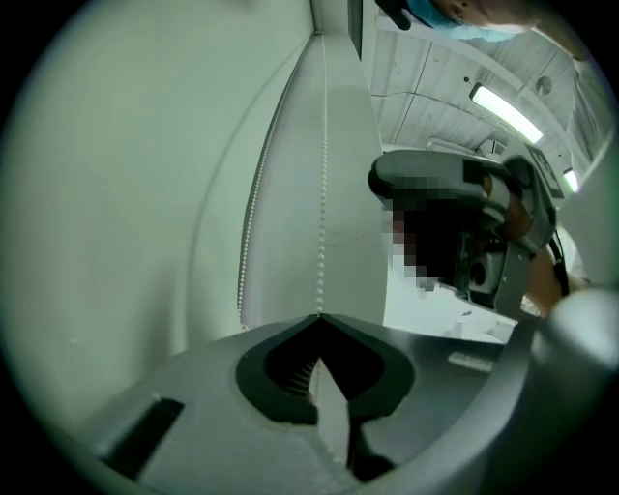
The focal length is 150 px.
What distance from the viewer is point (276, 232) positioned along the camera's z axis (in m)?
0.211

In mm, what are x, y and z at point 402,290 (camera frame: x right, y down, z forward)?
(1064, 518, 1516)

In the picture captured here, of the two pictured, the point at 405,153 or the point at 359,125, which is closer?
the point at 405,153

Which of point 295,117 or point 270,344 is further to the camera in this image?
point 295,117

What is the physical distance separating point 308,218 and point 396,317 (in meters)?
1.817

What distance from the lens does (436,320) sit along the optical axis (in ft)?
4.403

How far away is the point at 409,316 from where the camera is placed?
1433mm

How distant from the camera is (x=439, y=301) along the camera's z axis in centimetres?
138.3

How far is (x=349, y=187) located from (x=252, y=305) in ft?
0.745

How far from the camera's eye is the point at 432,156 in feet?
0.236

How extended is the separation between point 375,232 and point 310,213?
95mm

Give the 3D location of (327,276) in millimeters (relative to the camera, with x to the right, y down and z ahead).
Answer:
(20, 39, 191)

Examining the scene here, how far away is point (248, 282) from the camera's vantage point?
0.673 feet

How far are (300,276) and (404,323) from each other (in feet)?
6.111

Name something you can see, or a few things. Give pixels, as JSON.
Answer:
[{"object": "beads", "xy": [320, 279]}, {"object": "chain", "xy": [322, 193]}]

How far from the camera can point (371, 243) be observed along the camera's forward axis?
0.188 m

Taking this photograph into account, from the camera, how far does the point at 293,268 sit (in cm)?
19.9

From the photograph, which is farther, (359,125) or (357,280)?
(359,125)
